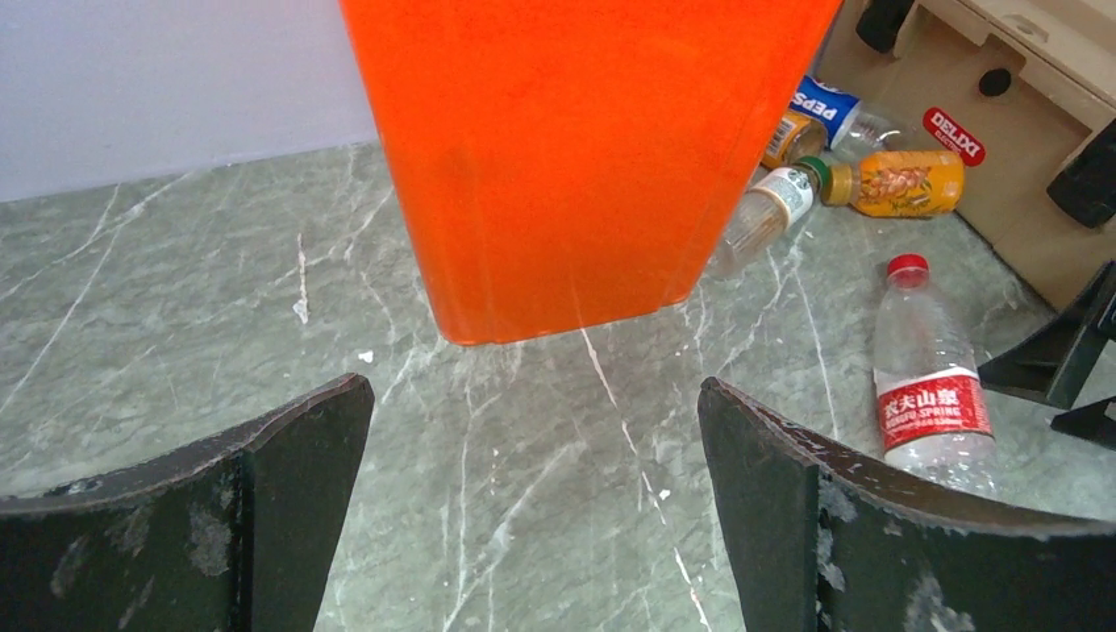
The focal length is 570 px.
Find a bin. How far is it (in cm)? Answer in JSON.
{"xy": [575, 115], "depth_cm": 29.6}
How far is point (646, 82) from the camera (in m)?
0.290
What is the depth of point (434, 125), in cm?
28.2
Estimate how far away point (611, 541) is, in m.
0.395
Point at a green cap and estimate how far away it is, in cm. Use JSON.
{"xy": [811, 163], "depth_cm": 56.1}
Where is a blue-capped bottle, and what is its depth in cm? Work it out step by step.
Location: (866, 132)
Edge pixels: (834, 153), (861, 100)
Span in pixels = sqrt((861 - 834)^2 + (153 - 100)^2) = 59 px
True span: about 6.4 cm
Distance = focal length * true span / span in pixels = 570 * 6.4 / 59 = 61.8 cm
